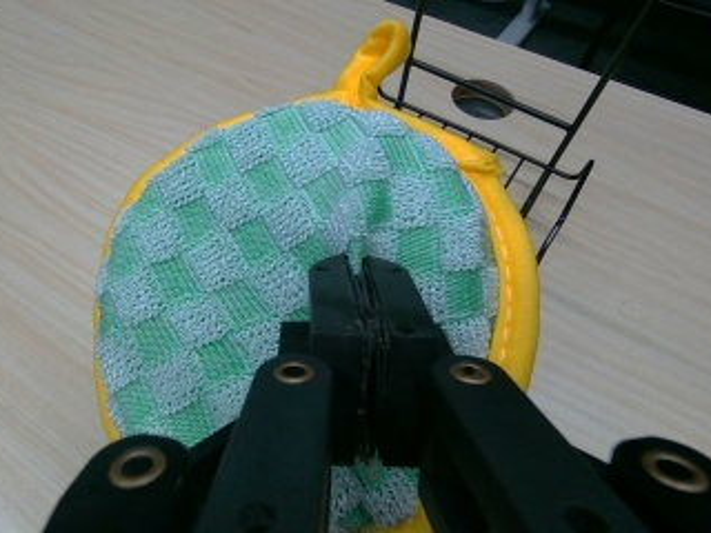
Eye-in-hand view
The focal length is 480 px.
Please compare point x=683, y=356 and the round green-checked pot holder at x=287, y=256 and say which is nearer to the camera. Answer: The round green-checked pot holder at x=287, y=256.
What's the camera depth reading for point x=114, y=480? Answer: 5.3 centimetres.
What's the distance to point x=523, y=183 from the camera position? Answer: 34.3 centimetres.
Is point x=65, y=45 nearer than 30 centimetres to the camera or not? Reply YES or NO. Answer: NO.
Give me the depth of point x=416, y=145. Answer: 12.4 centimetres.
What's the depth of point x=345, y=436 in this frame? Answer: 7.9 centimetres.
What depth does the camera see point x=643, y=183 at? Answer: 35.3 centimetres.
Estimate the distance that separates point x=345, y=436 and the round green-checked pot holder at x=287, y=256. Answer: 5.0 centimetres.
